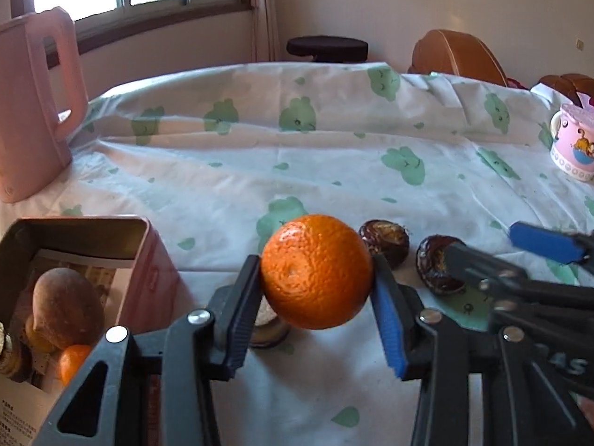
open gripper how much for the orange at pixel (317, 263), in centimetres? 4.2cm or so.
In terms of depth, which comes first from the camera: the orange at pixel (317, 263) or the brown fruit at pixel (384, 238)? It looks like the orange is nearer.
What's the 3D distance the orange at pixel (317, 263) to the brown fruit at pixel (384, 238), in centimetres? It comes to 9.0cm.
